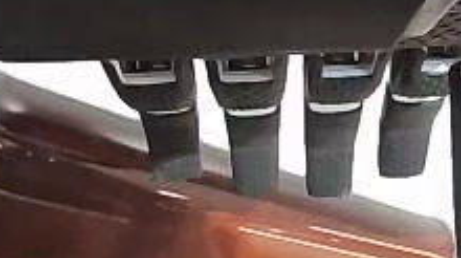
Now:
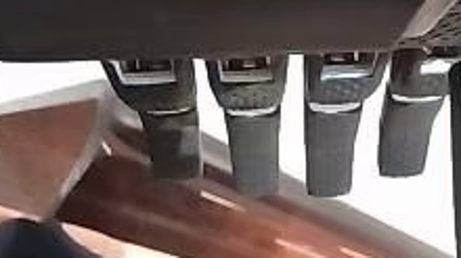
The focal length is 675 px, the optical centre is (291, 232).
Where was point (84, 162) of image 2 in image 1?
out of view
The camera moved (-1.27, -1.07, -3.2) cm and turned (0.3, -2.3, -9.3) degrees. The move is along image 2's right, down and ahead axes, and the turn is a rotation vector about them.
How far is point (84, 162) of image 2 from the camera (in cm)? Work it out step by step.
Match in image 1: out of view, so can't triangulate
Estimated depth ≈ 28.5 cm
